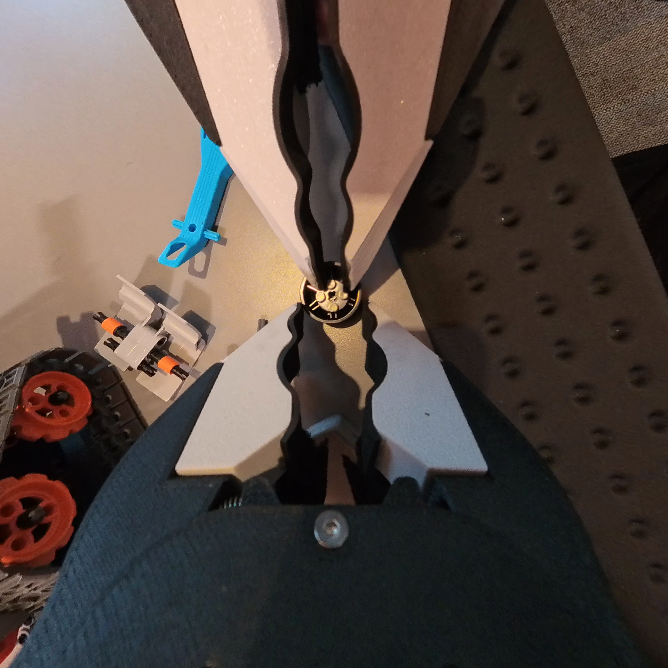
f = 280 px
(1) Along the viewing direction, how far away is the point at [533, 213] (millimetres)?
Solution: Looks like 126 millimetres.
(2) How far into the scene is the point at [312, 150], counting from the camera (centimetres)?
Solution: 15.3 centimetres from the camera.
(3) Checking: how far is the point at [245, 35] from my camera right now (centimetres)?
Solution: Depth: 6.8 centimetres.
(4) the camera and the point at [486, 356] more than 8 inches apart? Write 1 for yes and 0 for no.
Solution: 0
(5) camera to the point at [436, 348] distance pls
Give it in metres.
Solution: The point at [436, 348] sits about 0.143 metres away.
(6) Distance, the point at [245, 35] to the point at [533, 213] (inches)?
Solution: Somewhere around 5.0 inches.
